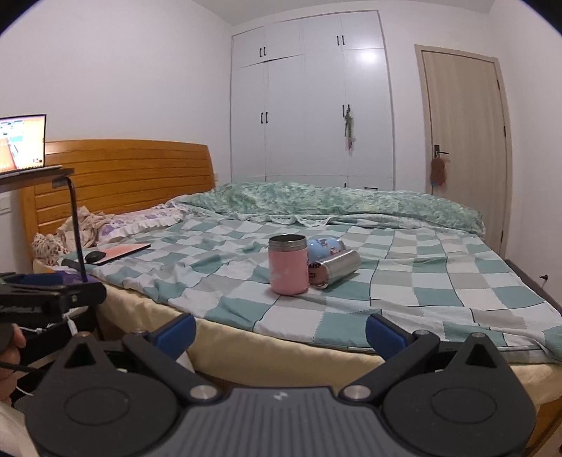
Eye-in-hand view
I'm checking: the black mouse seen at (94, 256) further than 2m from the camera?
no
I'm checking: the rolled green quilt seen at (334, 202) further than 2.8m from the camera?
no
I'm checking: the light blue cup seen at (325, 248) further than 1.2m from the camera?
no
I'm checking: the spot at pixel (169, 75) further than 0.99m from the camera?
yes
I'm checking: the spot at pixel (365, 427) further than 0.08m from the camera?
no
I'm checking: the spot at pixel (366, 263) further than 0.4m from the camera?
yes
